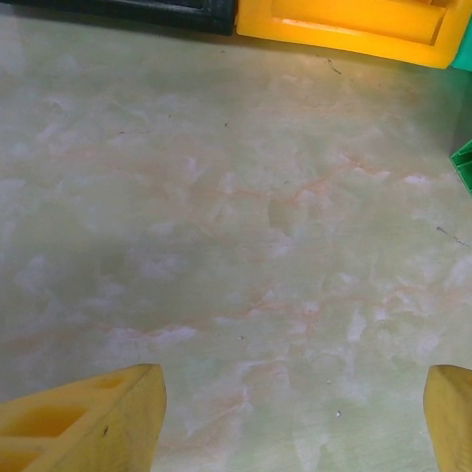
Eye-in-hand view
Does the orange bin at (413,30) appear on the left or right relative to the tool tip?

Right.

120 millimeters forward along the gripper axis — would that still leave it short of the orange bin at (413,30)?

Yes.

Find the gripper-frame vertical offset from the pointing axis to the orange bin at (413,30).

68 millimeters up.

